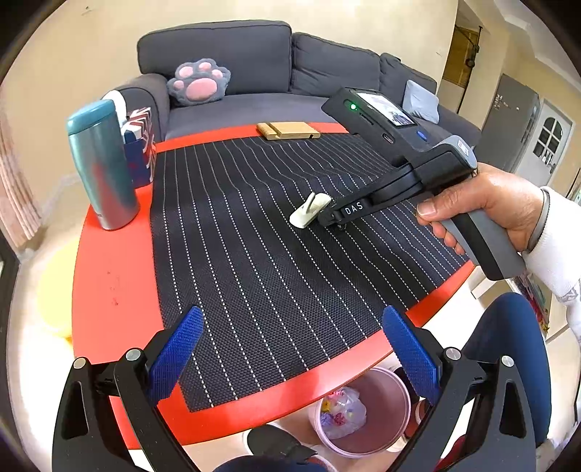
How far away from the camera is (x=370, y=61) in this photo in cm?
101.5

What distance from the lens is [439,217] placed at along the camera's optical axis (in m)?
0.134

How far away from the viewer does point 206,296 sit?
0.622 ft

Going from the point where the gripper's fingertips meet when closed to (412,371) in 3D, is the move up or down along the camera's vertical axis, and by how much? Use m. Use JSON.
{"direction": "down", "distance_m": 0.017}

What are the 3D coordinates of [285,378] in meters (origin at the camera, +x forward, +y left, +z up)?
(0.152, 0.006, -0.103)

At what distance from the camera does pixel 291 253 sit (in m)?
0.237

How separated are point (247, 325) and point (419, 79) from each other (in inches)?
77.77

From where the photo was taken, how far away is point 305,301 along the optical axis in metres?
0.200

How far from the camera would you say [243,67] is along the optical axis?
812mm

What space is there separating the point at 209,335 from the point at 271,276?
8.2 cm

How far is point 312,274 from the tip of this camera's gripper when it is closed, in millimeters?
94

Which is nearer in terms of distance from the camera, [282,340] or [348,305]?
[282,340]

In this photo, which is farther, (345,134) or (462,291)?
(462,291)

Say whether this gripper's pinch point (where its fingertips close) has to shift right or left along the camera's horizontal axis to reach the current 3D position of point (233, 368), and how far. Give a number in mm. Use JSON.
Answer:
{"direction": "left", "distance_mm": 46}

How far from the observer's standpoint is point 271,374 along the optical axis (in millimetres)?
153

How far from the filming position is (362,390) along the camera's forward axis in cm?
49.1

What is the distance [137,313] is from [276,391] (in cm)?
14.2

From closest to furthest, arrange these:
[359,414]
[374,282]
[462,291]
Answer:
[374,282] < [359,414] < [462,291]

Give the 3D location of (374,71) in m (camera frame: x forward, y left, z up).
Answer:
(1.068, -0.536, 1.151)

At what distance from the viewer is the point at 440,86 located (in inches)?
89.23

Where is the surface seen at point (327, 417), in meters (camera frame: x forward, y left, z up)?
(0.452, -0.091, -0.448)

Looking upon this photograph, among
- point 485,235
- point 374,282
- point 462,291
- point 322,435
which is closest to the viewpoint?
point 485,235

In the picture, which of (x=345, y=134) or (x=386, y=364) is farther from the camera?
(x=386, y=364)

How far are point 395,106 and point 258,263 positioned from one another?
0.201m

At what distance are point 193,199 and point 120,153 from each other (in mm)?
118

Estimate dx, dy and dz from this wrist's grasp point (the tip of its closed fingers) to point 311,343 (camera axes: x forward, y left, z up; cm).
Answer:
(4.3, -1.6, -4.7)

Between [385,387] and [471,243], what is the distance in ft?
1.443
